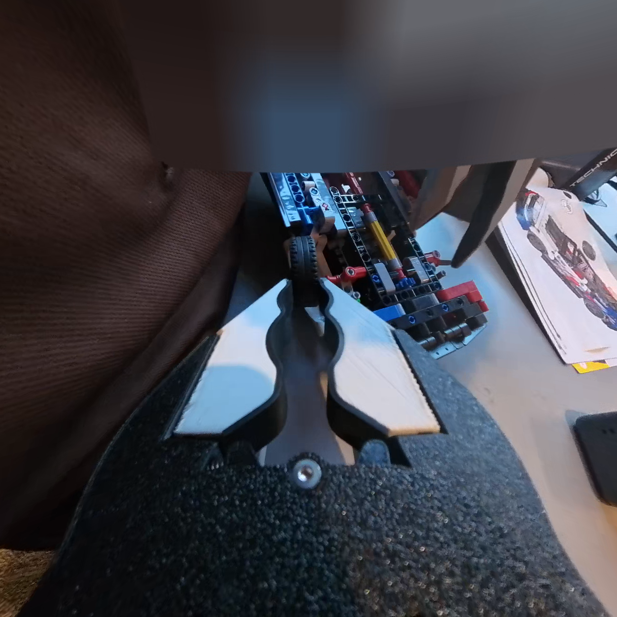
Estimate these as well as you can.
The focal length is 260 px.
The camera's distance to the small black wheel at pixel (x=303, y=263) is greater than its distance to the spot at (x=112, y=209) by 3.3 cm.
The camera's distance to the spot at (x=473, y=357) is greater than its distance to the spot at (x=339, y=568) by 18.3 cm.
The camera's distance to the spot at (x=332, y=264) is greater than its distance to the spot at (x=7, y=56) by 11.1 cm.
The camera's distance to the spot at (x=85, y=90) is greater than its distance to the spot at (x=148, y=411) by 2.4 cm.
The distance of the spot at (x=339, y=568) from the small black wheel at pixel (x=303, y=263) is about 11.7 cm.
